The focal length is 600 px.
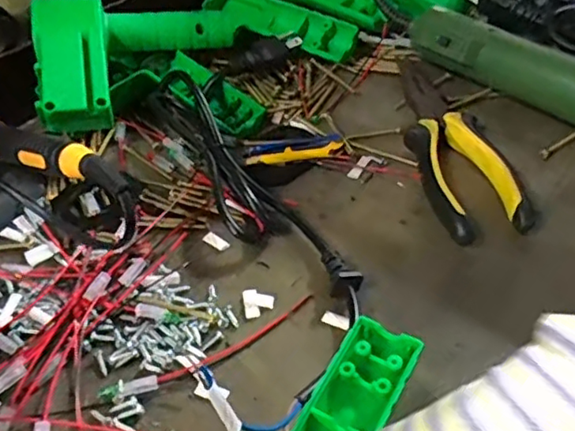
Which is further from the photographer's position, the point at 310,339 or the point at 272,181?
the point at 272,181

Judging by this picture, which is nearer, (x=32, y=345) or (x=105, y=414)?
(x=105, y=414)

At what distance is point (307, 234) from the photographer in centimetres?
36.5

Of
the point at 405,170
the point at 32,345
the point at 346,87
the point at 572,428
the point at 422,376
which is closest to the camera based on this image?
the point at 572,428

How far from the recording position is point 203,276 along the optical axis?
0.36m

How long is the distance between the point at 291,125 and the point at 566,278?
0.699 ft

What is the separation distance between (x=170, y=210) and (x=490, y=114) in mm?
237

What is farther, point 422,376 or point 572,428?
point 422,376

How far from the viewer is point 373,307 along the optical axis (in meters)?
0.33

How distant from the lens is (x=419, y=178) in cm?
38.7

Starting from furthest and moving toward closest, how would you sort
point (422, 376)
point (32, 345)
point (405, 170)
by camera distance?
point (405, 170) → point (32, 345) → point (422, 376)

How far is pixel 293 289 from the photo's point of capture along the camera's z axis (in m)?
0.35

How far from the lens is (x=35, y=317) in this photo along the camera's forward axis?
1.131 ft

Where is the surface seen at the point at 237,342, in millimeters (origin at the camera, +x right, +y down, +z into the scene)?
(-27, 69, 325)

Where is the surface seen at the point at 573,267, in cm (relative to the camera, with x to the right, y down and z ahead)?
(16.2, 2.9, 33.8)

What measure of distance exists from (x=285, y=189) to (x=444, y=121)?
4.67 inches

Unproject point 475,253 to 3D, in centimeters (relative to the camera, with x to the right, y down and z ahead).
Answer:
(10.9, 2.2, 35.0)

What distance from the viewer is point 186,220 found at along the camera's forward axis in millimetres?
389

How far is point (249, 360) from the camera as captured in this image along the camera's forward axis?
1.041 ft

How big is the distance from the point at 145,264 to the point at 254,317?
3.14 inches

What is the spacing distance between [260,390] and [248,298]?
0.06 meters

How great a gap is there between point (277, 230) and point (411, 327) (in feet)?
0.35

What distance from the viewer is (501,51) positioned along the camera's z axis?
0.42 m
